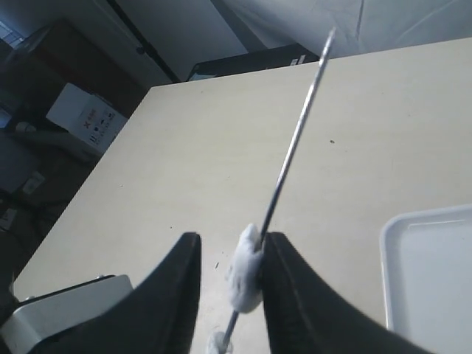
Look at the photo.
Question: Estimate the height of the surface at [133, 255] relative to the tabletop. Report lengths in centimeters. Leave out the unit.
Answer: 0.0

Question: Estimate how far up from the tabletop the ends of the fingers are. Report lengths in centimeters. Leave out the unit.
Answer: 29.4

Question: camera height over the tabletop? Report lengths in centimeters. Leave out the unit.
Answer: 38.5

